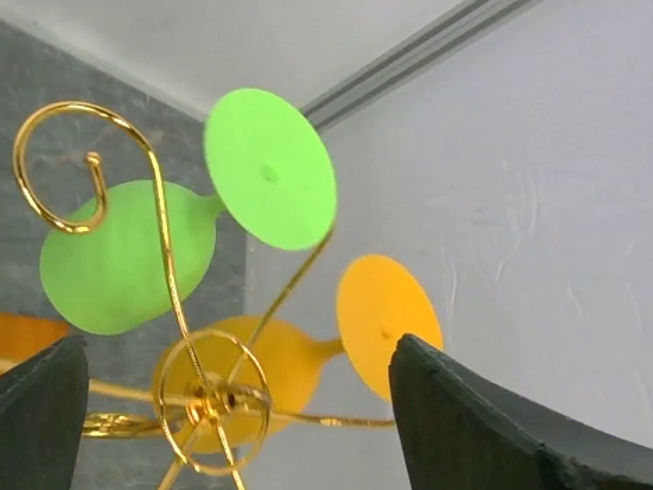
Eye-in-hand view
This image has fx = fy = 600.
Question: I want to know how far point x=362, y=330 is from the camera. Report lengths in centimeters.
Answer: 27.8 cm

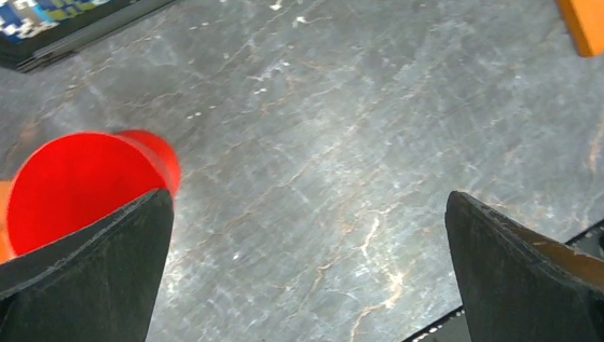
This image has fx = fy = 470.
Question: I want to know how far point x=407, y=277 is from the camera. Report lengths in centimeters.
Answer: 47.1 cm

